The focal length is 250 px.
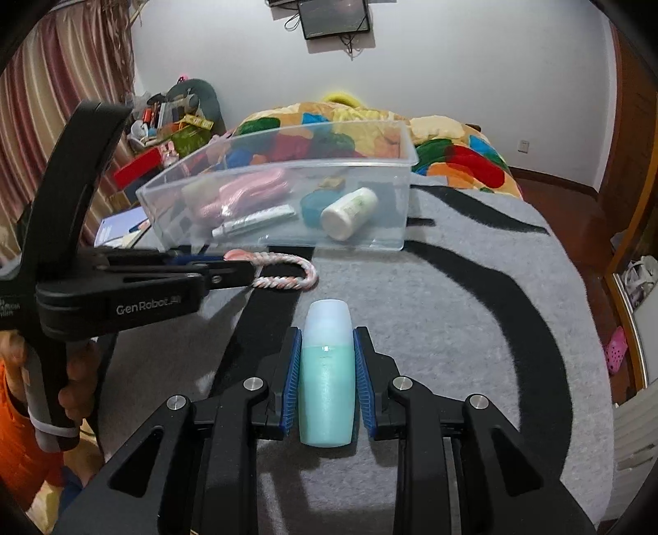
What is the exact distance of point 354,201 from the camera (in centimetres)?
16.8

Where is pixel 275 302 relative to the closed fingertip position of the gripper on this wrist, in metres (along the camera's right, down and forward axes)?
(-0.033, -0.017, 0.039)

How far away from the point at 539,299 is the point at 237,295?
8.56 inches

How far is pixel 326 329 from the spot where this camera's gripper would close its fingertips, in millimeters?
19

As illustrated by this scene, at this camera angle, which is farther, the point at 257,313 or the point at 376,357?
the point at 257,313

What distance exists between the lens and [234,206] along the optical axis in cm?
19.3

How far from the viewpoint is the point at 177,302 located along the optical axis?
10.1 cm

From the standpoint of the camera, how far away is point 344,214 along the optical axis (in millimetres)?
178

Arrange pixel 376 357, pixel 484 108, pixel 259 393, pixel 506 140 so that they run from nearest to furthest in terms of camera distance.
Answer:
pixel 259 393 < pixel 376 357 < pixel 484 108 < pixel 506 140

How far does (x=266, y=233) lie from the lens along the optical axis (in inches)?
8.17

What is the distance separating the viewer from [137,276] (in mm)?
95

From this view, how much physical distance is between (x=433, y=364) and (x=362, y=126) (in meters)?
0.257

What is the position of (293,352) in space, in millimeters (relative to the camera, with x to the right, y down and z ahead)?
(-12, 32, 98)

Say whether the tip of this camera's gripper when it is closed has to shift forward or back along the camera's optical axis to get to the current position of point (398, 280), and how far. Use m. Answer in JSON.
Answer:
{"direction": "forward", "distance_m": 0.036}

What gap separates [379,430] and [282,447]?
0.060 meters

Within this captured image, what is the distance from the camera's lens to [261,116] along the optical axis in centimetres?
69.9

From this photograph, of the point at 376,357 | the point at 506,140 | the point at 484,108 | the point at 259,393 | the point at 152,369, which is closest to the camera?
the point at 259,393

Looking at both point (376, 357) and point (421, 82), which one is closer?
point (376, 357)

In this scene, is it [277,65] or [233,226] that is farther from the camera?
[277,65]

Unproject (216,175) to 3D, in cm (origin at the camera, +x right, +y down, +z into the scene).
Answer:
(-8.2, -7.5, 17.2)

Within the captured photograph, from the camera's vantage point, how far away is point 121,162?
1.273 meters

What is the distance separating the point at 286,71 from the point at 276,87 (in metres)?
0.137

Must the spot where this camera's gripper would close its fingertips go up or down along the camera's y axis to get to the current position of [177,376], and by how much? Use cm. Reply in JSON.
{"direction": "down", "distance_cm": 2.9}

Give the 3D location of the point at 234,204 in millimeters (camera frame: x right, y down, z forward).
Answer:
(-72, -56, 192)

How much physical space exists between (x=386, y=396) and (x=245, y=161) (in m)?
0.335

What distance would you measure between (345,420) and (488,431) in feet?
0.195

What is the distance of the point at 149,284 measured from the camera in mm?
87
